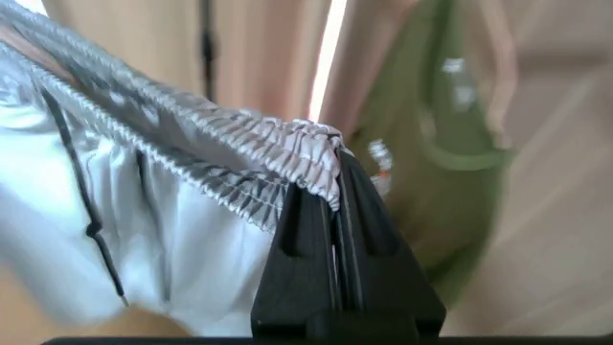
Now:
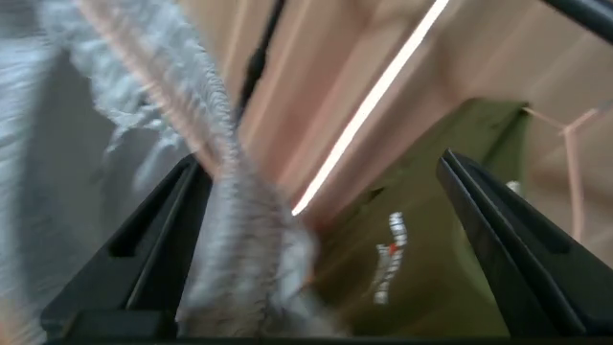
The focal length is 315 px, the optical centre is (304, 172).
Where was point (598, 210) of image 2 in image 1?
[565, 71]
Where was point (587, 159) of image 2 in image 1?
[536, 22]
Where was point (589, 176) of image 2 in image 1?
[544, 40]
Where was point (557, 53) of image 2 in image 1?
out of view
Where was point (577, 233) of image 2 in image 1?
[553, 103]
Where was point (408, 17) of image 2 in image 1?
out of view
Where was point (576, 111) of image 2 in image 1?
out of view
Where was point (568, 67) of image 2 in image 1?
out of view
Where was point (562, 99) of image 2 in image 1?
out of view
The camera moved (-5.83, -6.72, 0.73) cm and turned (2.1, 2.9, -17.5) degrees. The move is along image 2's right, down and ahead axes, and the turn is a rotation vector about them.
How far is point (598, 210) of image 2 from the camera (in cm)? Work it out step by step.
Match in image 1: (565, 71)
Lens distortion: small
Corrected for the turn = (565, 71) rotated by (-2.1, -2.9, 17.5) degrees = (553, 164)
Disparity in y = 164 - 210 = -46 px
Pixels from centre = 164 - 172 = -8 px
Depth = (focal length * move down - pixels from centre * move ahead) / disparity = (315 * (-6.72) - (-8) * 0.73) / (-46) = (-2116.8 - (-5.84)) / (-46) = -2110.96 / (-46) = 45.9 cm
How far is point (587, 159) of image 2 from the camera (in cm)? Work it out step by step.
Match in image 1: (536, 22)
Lens distortion: small
Corrected for the turn = (536, 22) rotated by (-2.1, -2.9, 17.5) degrees = (540, 111)
Disparity in y = 111 - 159 = -48 px
Pixels from centre = 111 - 172 = -61 px
Depth = (focal length * move down - pixels from centre * move ahead) / disparity = (315 * (-6.72) - (-61) * 0.73) / (-48) = (-2116.8 - (-44.53)) / (-48) = -2072.27 / (-48) = 43.2 cm
